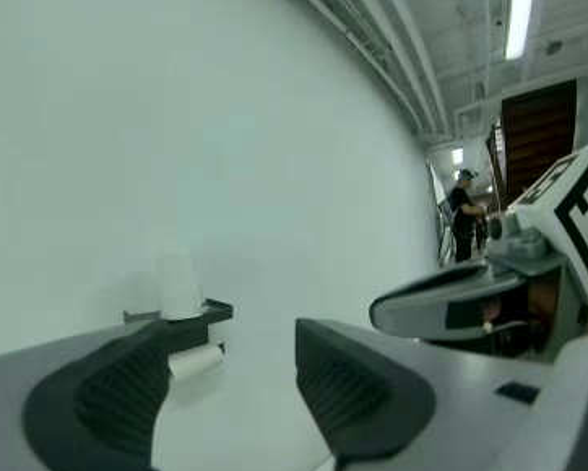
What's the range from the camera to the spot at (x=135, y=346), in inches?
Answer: Its depth is about 2.7in.
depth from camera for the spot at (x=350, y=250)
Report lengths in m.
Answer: 1.040m from the camera.
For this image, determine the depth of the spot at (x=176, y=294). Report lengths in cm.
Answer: Its depth is about 32.9cm.
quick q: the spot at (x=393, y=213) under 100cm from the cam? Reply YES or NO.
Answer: NO
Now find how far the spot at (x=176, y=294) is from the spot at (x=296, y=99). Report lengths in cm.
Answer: ~80.7cm
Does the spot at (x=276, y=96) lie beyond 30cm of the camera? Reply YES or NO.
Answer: YES
